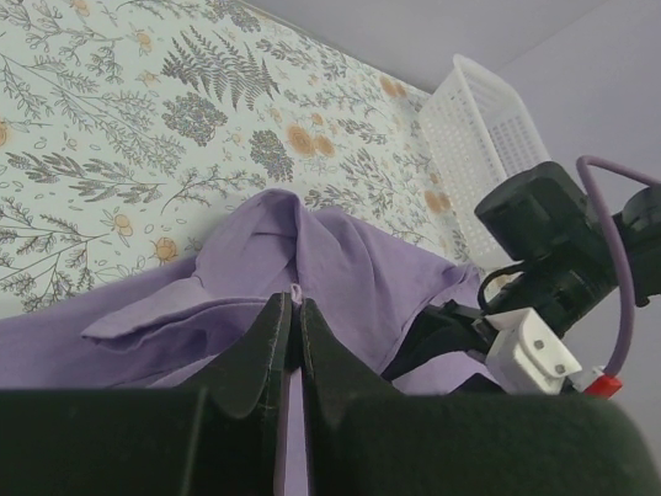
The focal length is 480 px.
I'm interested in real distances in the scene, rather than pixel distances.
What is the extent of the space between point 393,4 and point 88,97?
490 millimetres

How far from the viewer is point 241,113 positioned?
48.9cm

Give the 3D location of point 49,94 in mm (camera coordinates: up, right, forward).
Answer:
(113, -207, 339)

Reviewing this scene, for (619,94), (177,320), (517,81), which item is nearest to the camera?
(177,320)

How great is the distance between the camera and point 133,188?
36.0cm

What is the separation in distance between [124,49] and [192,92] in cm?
6.9

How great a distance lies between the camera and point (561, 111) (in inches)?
34.79

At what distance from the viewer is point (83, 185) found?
0.331 m

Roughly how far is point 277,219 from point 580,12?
0.738 meters

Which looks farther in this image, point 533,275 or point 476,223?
point 476,223

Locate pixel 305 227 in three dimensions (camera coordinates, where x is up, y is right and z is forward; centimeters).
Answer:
(1.9, -2.2, 43.0)

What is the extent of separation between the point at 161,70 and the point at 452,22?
1.725 ft

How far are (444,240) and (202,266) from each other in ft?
1.458

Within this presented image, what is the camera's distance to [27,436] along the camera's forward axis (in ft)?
0.096

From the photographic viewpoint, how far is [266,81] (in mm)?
541

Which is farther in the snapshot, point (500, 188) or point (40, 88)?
point (500, 188)

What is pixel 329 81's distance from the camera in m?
0.644

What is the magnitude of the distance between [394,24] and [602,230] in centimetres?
50.6

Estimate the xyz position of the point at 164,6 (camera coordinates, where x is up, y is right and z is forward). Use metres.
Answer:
(0.240, -0.165, 0.466)

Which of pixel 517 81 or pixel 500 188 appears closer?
pixel 500 188

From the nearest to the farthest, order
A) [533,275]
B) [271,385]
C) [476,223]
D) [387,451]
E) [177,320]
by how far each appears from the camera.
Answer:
[387,451] < [271,385] < [177,320] < [533,275] < [476,223]

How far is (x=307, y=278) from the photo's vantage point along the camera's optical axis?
1.434 ft

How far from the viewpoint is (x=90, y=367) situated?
0.277 m
